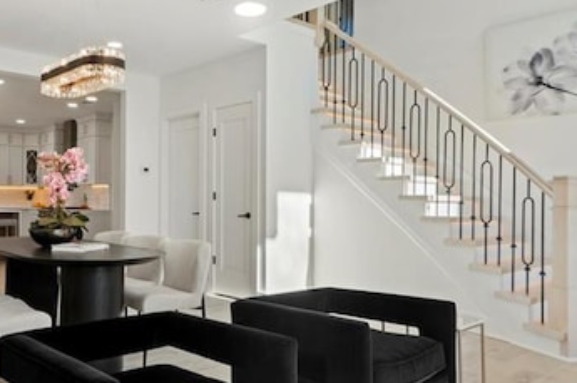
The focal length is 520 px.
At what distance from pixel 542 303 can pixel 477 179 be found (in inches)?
78.0

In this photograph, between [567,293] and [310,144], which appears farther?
[310,144]

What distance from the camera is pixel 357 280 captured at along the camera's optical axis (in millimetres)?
5540

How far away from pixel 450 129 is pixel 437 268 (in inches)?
70.5

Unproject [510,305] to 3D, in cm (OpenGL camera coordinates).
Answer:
(174, -92, -453)

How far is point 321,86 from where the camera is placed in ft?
21.5

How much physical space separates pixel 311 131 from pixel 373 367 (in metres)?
4.11

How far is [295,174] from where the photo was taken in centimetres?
566

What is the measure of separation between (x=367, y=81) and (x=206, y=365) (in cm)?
482

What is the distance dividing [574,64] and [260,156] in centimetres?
304

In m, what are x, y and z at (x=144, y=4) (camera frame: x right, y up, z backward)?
(-1.22, 1.58, -4.25)

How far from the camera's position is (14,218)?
28.2 feet

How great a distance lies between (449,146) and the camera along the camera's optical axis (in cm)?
636

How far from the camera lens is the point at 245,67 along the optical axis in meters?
5.84

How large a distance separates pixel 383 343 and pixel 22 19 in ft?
13.6

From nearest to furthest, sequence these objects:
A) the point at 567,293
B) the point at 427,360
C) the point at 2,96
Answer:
the point at 427,360 → the point at 567,293 → the point at 2,96

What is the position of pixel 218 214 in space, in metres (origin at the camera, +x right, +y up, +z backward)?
(-0.86, -0.28, -6.09)

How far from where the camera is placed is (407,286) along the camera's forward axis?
521 cm

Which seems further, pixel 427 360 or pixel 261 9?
pixel 261 9

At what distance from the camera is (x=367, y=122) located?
22.1 feet

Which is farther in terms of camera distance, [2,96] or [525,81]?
[2,96]

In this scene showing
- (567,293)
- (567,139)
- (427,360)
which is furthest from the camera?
(567,139)

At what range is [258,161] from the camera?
18.5ft
